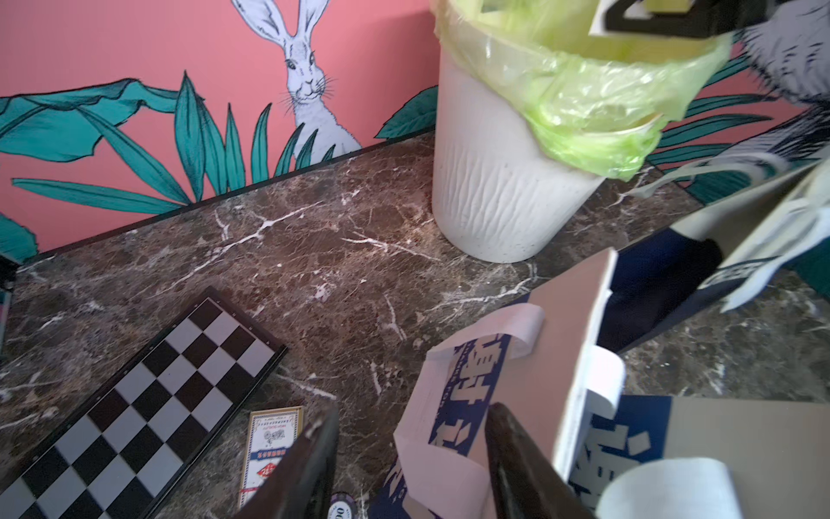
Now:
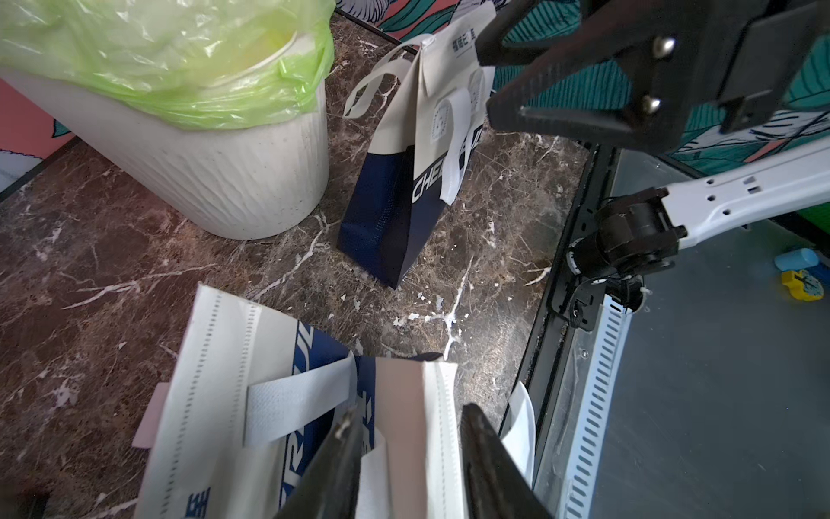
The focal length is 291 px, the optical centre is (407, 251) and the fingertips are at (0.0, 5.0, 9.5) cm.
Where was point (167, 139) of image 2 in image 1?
[520, 157]
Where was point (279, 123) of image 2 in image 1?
[596, 175]
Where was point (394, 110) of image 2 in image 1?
[732, 203]
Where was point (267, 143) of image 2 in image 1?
[567, 188]
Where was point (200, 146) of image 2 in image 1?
[533, 170]
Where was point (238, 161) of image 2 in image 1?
[539, 192]
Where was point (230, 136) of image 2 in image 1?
[556, 172]
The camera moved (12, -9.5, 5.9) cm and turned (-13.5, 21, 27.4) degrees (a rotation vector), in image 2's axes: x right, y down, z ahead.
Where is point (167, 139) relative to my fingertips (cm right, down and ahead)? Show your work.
Match in image 1: (520, 157)
Lens distortion: small
With the camera's turn undone = (520, 157) rotated by (13.5, -21, -27.4) degrees = (342, 61)
Shift in x = 342 - 167 = 175 px
Pixels from centre = 342 - 407 = -65 px
Depth = (focal length · move right - pixels from centre · move ahead) / shift = (291 · 12 - (-65) · 5.9) / 175 = (3492 - (-383.5)) / 175 = 3875.5 / 175 = 22.1 cm
Right of the camera ≈ -18.3 cm
Down from the camera ≈ -8.0 cm
Offset = (right, down, depth) - fingertips = (-18.3, -8.0, 22.1) - (0.0, 5.0, 9.5) = (-18.3, -13.0, 12.6) cm
Would the fingertips close on that exact spot? no
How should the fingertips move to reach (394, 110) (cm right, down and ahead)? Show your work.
Match in image 1: (732, 203)
Lens distortion: small
With the camera's turn undone = (732, 203) rotated by (13.5, -21, -27.4) degrees = (520, 48)
Shift in x = 520 - 394 = 126 px
Pixels from centre = 520 - 407 = 113 px
Depth = (focal length · move right - pixels from centre · move ahead) / shift = (291 · 12 - 113 · 5.9) / 126 = (3492 - 666.7) / 126 = 2825.3 / 126 = 22.4 cm
Right of the camera ≈ -1.1 cm
Down from the camera ≈ -10.2 cm
Offset = (right, down, depth) - fingertips = (-1.1, -10.2, 22.4) - (0.0, 5.0, 9.5) = (-1.1, -15.2, 12.9) cm
Would the fingertips close on that exact spot? no
